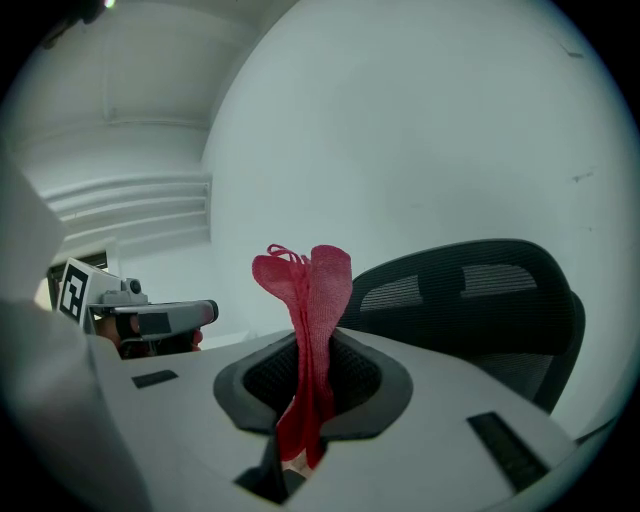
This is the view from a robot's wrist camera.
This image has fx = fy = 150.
From where this photo was taken, how far away is the red cloth at (314, 291), in centimetres? Roughly is fine. 10 cm
Is the surface at (264, 172) at less than 30 cm from the camera? Answer yes or no. no
How far back from the lens is the surface at (402, 167), in centimetres? Roughly is fine. 27 cm
For this image, determine the depth of the surface at (217, 221). In centimetres, please. Roughly is fine. 109 cm
Who is nearer to the camera, the surface at (402, 157) or the surface at (298, 199)? the surface at (402, 157)
Which of these two is further from the camera: the surface at (203, 206), the surface at (402, 273)? the surface at (203, 206)
